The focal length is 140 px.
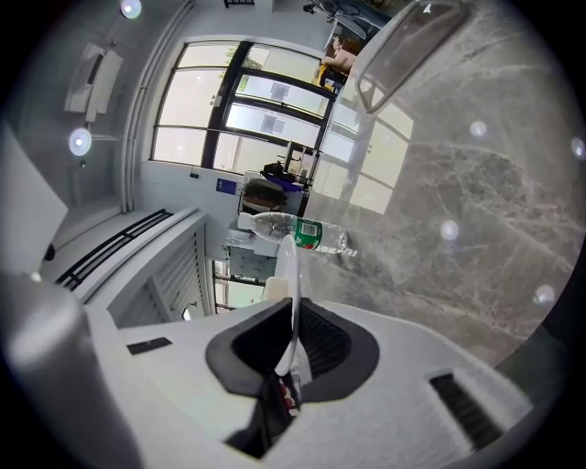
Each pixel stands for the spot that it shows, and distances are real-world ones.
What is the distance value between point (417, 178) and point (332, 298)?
12.88 inches

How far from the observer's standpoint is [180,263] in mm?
2789

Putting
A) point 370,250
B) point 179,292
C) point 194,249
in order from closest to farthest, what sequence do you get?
point 370,250 → point 179,292 → point 194,249

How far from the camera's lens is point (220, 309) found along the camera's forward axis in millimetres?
5231

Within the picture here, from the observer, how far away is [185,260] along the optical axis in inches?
118.48

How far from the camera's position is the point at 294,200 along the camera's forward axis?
10.869 ft

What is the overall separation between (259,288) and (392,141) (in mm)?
5478

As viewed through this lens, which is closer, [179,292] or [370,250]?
[370,250]

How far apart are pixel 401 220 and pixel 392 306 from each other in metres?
0.14

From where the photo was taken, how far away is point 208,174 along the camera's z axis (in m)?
2.91

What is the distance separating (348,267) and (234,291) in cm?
568.4

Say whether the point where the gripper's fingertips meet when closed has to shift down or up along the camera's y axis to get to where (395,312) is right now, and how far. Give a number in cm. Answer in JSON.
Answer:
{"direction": "down", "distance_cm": 7.3}

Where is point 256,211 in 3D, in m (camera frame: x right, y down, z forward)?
(-0.840, -0.442, 2.984)

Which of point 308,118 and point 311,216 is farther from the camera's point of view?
point 308,118

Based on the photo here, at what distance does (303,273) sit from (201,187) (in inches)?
142.64

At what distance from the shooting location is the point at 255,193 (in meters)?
2.94

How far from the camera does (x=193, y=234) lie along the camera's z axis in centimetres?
326.8

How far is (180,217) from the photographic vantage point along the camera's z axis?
2.54m

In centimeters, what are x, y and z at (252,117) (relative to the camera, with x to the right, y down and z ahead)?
(-104.2, -278.3, 275.5)

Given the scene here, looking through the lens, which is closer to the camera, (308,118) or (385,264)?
(385,264)

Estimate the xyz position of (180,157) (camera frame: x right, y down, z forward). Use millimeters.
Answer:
(-3094, -2012, 2859)

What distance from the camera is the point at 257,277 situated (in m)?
3.75

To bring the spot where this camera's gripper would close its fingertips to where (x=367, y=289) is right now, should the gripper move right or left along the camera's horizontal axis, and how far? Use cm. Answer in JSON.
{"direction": "right", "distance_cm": 14.6}

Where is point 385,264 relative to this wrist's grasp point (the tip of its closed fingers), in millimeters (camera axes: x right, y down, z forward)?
(164, 4, 103)

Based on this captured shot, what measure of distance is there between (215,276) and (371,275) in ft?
18.05

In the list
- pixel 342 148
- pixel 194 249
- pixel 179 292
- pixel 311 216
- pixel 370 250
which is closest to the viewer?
pixel 370 250

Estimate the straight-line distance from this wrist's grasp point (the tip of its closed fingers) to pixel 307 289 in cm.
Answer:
43.7
